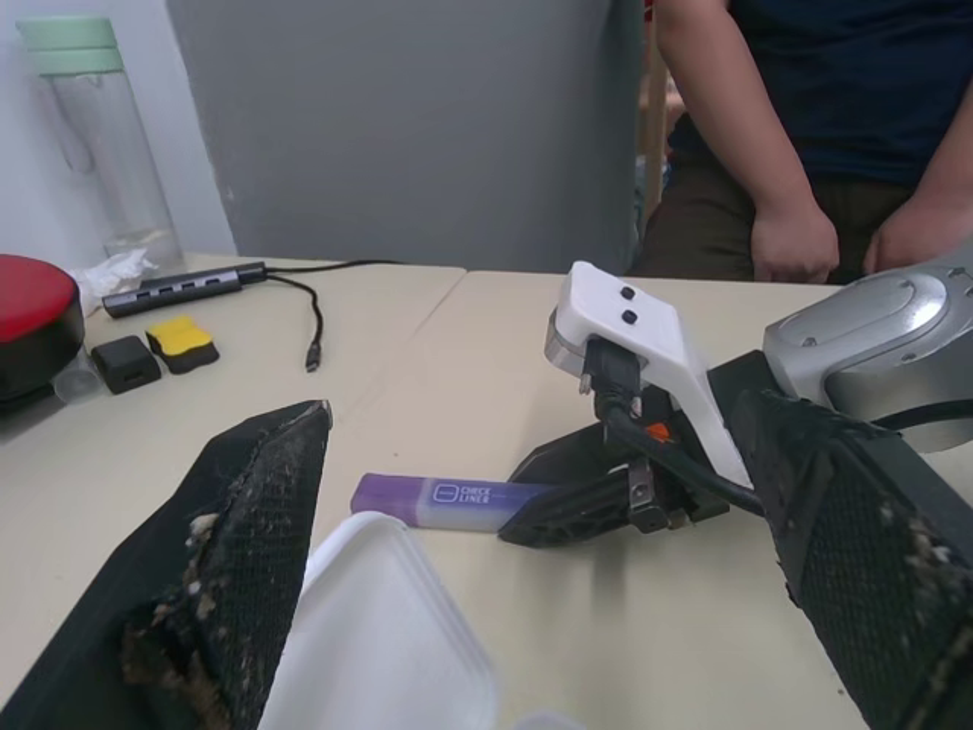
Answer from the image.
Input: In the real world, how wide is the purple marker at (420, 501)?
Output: 0.9 inches
